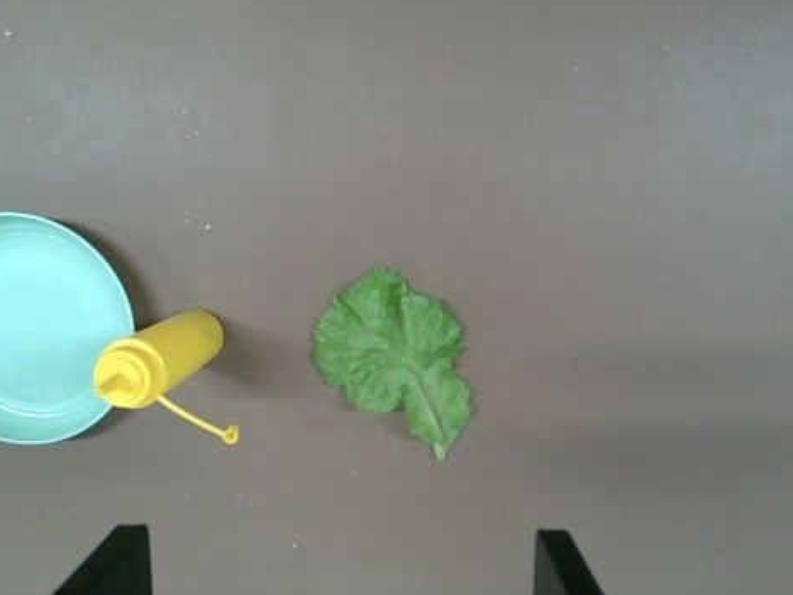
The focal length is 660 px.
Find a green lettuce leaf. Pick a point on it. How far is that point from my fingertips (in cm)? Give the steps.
Where the fingertips would meet: at (349, 545), depth ~ 16.4 cm
Green lettuce leaf: at (392, 346), depth ~ 55.0 cm
Forward = object depth - fingertip depth = 55.0 - 16.4 = 38.6 cm
Right of the fingertips ~ 1.1 cm
Down from the fingertips ~ -2.6 cm
Total distance = sqrt(forward**2 + right**2 + down**2) = sqrt(38.6**2 + 1.1**2 + (-2.6)**2) = 38.7 cm
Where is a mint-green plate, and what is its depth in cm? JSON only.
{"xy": [7, 321], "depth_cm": 56.6}
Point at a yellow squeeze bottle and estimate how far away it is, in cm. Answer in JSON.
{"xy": [158, 358], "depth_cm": 41.8}
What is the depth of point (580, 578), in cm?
12.4
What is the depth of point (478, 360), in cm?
56.1
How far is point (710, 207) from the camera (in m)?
0.534
